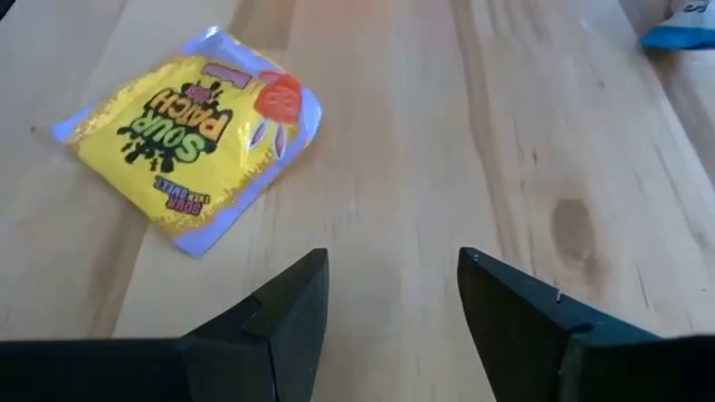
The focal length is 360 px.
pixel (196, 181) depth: 122 mm
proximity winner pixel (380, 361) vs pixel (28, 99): pixel (380, 361)
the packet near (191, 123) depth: 129 mm
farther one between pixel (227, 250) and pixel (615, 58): pixel (615, 58)
